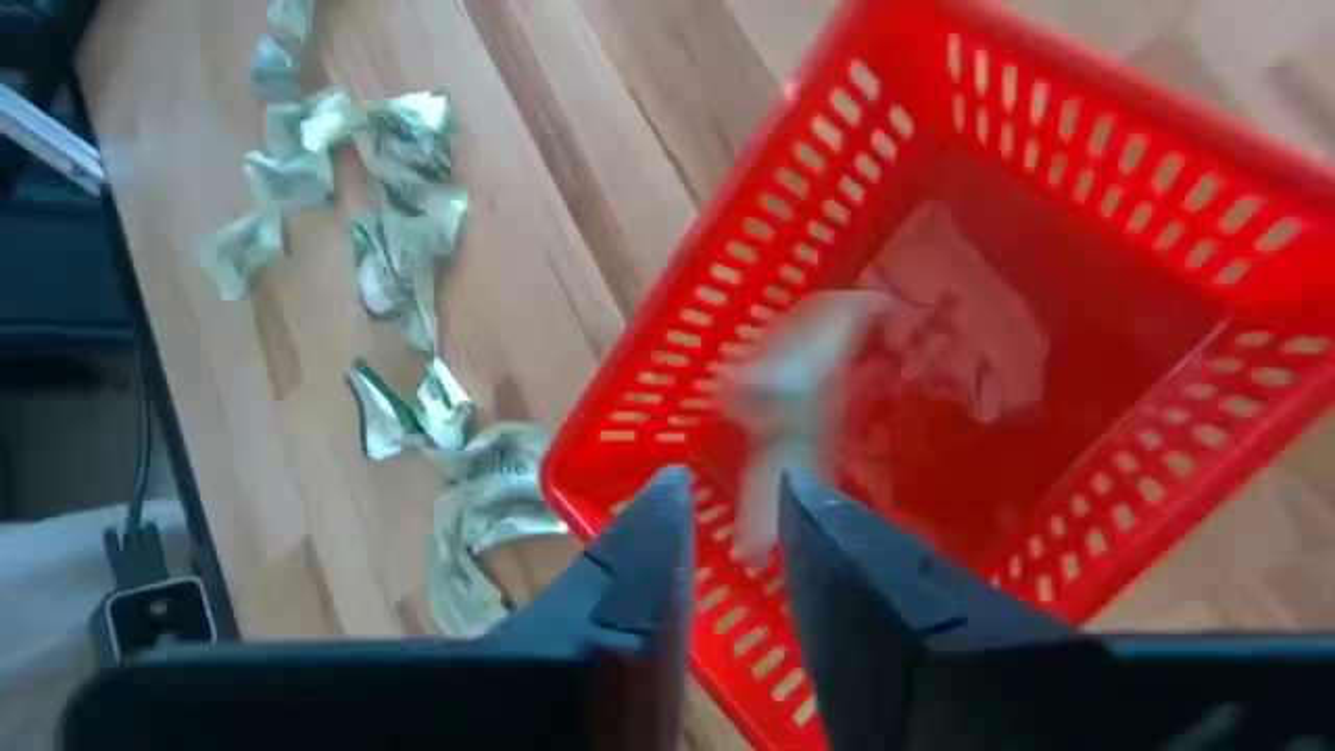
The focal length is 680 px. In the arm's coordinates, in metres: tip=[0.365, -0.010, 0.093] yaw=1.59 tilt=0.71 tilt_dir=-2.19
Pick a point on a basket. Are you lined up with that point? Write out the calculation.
Basket: at (1087, 232)
Spot straight below the gripper: (918, 456)
Error right in the picture ≈ 0.042 m
Error up in the picture ≈ 0.057 m
Picture right, in the arm's axes = (cos(yaw), sin(yaw)) = (cos(1.59), sin(1.59)) = (-0.019, 1.000)
Picture up, in the arm's axes = (-sin(yaw), cos(yaw)) = (-1.000, -0.019)
Move = error right × picture right + error up × picture up = 0.042 × (-0.019, 1.000) + 0.057 × (-1.000, -0.019) = (-0.058, 0.041) m
New position = tip + move = (0.365, -0.010) + (-0.058, 0.041) = (0.307, 0.031) m
Distance to move = √((-0.058)² + 0.041²) = 0.071 m
Lined up (within 0.02 m)? 0.071 ≥ 0.02, so no
